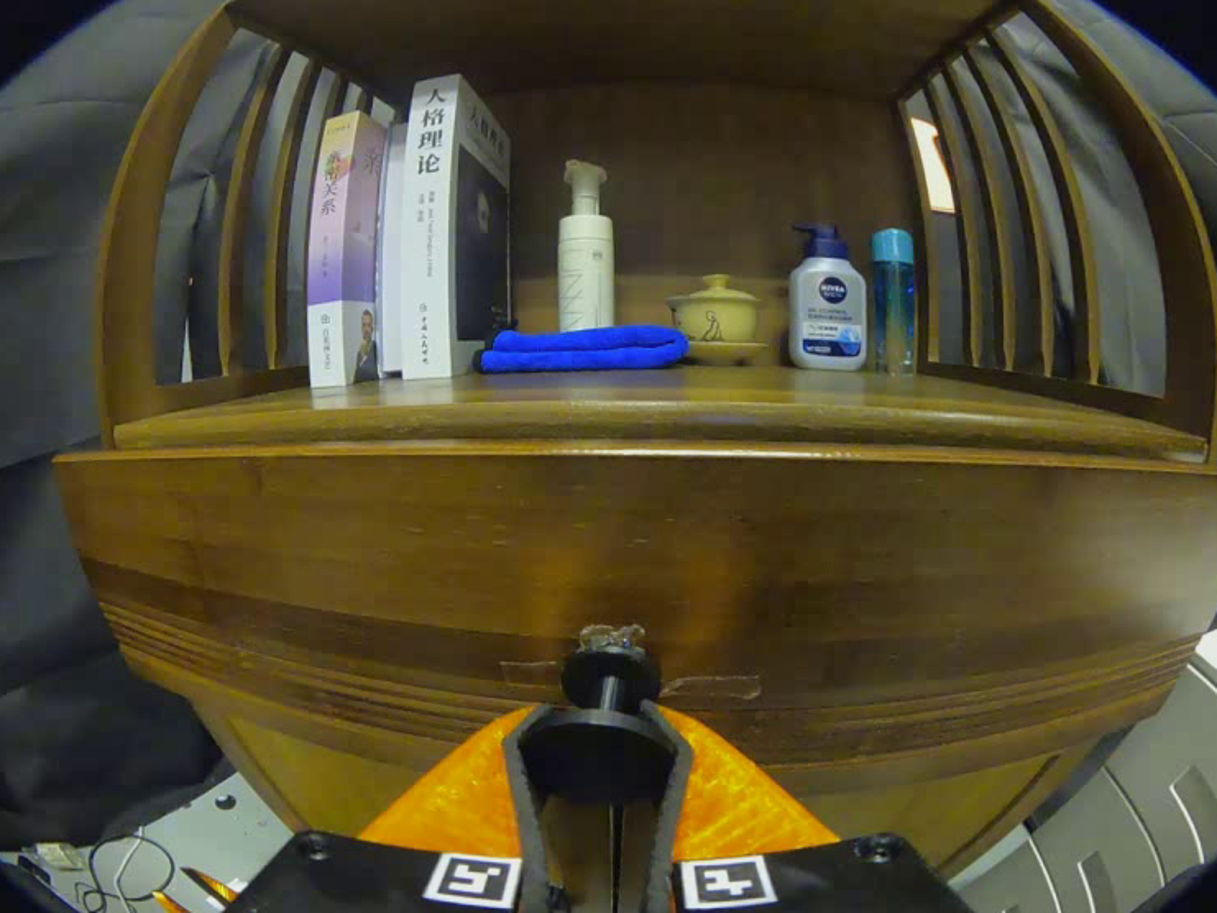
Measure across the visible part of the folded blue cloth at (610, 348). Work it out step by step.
Actual size ≈ 13.5 cm
Edges: (479, 354), (688, 345)
Size in pixels = √((688 − 479)² + (354 − 345)²) = 209 px
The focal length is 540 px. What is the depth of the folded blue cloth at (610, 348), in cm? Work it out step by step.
Depth = focal length × actual size / size in pixels = 540 × 13.5 / 209 = 34.9 cm
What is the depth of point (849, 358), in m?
0.378
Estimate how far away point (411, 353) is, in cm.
30.7
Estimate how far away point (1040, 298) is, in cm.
24.7
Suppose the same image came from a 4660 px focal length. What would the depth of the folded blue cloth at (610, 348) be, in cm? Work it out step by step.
Depth = focal length × actual size / size in pixels = 4660 × 13.5 / 209 = 301.0 cm
